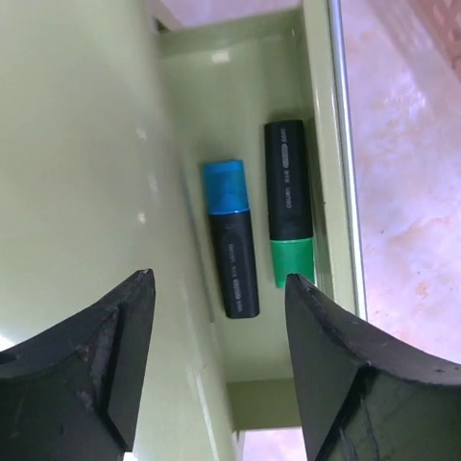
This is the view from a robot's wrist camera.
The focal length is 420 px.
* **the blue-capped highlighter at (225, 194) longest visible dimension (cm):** 10.4
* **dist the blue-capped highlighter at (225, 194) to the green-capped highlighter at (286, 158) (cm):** 4.3
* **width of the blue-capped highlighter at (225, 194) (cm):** 2.5
